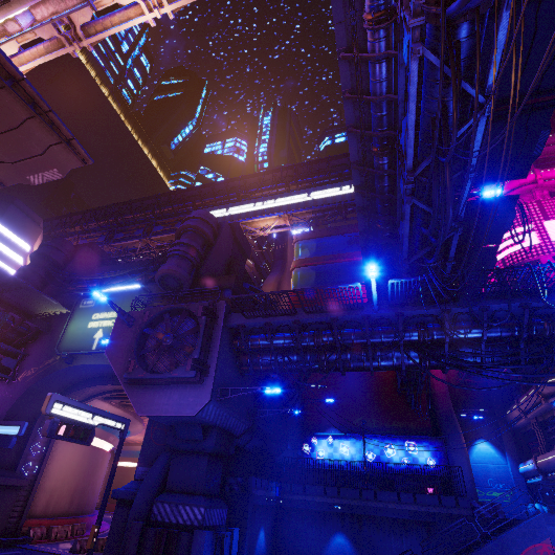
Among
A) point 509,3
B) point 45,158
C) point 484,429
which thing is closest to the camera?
point 509,3

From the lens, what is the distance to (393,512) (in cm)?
2193

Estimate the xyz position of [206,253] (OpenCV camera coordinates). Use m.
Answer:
(-5.96, -1.92, 27.78)

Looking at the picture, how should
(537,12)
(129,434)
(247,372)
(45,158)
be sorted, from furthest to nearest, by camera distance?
1. (129,434)
2. (247,372)
3. (537,12)
4. (45,158)

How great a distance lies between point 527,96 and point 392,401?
3169cm

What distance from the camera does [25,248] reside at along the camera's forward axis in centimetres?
5282

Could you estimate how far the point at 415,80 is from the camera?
9.45m

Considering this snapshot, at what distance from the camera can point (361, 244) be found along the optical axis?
2183 cm

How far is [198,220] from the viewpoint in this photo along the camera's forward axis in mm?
28278

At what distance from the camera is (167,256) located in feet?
83.1

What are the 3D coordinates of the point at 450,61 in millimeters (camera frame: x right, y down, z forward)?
(4073, -5099, 8392)

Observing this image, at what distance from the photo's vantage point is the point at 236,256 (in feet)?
108

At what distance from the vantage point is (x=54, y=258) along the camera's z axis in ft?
105

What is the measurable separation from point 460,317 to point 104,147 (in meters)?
87.3

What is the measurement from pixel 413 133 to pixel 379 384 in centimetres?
2822

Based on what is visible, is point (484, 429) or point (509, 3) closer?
point (509, 3)

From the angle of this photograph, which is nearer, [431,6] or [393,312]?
[431,6]

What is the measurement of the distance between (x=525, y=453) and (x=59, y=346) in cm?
4288

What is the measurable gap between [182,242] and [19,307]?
14203mm

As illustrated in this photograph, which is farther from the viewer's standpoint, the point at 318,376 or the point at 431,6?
the point at 318,376

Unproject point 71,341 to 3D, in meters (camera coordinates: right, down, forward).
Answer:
(-16.72, 5.23, 26.17)

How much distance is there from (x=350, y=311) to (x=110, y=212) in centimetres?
5741

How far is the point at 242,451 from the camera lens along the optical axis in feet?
78.5
